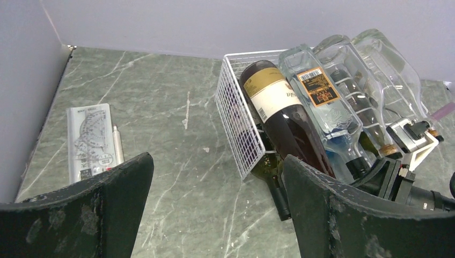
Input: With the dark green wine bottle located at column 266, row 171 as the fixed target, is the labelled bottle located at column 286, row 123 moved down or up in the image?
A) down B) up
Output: A
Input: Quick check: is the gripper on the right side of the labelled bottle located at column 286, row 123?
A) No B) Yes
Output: A
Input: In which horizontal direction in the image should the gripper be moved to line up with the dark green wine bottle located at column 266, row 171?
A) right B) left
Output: A
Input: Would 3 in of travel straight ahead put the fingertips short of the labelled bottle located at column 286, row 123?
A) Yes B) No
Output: A
